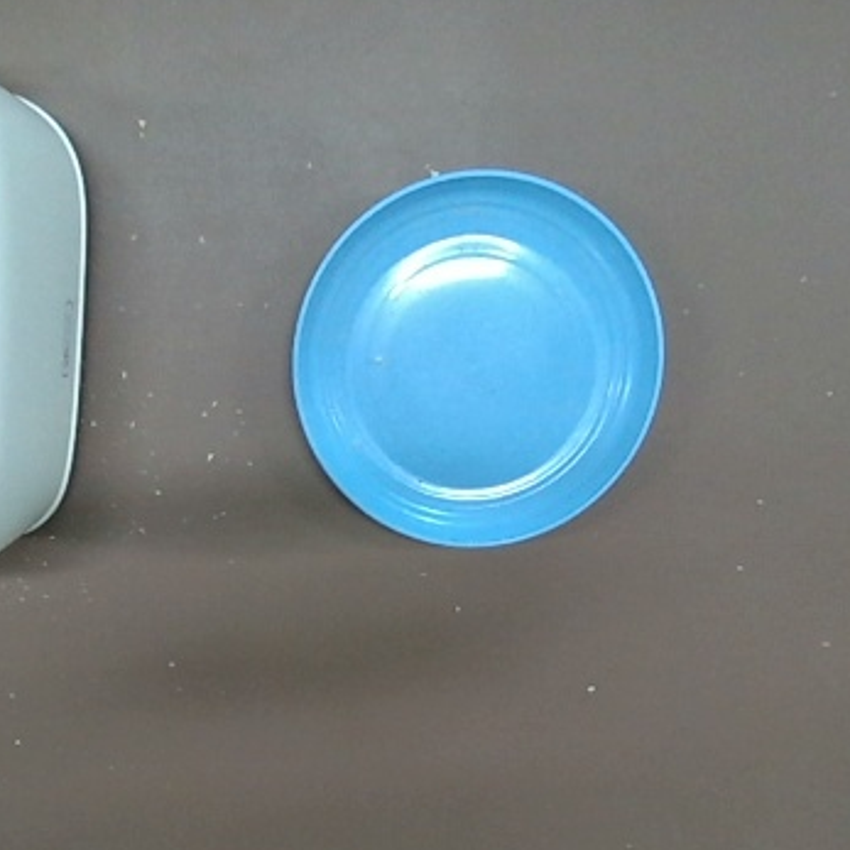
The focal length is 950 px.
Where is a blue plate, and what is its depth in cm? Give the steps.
Pixel: (478, 331)
Endpoints: (478, 172), (478, 545)
Apparent size = 545 − 172 = 373 px
Real size ≈ 19.6 cm
Depth = focal length × real size / apparent size = 950 × 19.6 / 373 = 49.9 cm
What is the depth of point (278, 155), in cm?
49.7
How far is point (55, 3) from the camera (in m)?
0.474
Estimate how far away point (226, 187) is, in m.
0.501
